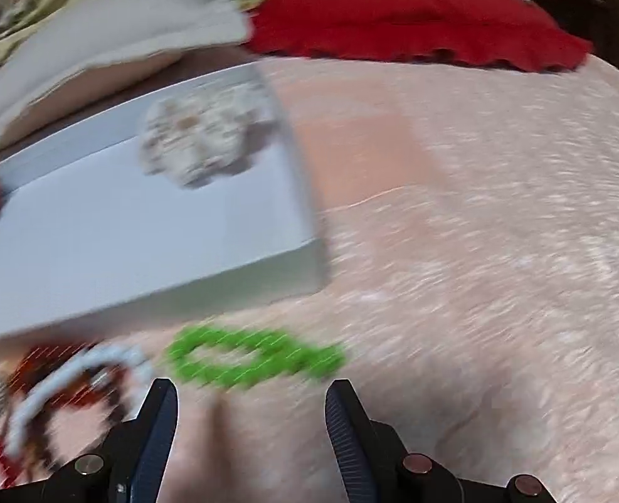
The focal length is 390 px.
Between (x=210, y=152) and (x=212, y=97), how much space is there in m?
0.051

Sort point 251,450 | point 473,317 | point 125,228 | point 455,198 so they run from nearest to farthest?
point 251,450 < point 473,317 < point 455,198 < point 125,228

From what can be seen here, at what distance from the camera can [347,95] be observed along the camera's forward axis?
0.290 metres

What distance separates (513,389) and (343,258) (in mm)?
98

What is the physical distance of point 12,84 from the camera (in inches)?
12.44

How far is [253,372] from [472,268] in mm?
111

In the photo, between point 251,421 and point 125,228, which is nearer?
point 251,421

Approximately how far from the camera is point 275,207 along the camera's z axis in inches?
8.48

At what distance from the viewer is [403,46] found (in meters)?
0.322

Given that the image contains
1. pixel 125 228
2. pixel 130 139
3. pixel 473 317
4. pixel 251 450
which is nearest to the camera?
pixel 251 450

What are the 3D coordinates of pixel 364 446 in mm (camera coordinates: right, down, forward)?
(14, 45, 83)

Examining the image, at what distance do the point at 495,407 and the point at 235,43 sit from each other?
1.091 ft

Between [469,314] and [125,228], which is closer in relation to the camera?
[469,314]

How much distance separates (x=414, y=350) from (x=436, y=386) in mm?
18

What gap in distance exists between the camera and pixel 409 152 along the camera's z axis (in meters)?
0.234

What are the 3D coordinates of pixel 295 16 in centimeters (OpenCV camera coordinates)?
(-0.4, -25.9, 37.0)

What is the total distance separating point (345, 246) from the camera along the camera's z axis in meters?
0.191

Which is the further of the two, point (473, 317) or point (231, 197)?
point (231, 197)

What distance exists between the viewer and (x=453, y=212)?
7.75 inches

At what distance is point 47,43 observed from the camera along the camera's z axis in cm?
31.7

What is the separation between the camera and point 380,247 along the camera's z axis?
188 mm

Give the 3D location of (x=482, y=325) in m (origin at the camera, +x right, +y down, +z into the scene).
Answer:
(0.076, 0.029, 0.154)

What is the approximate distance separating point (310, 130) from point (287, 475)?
0.216 m
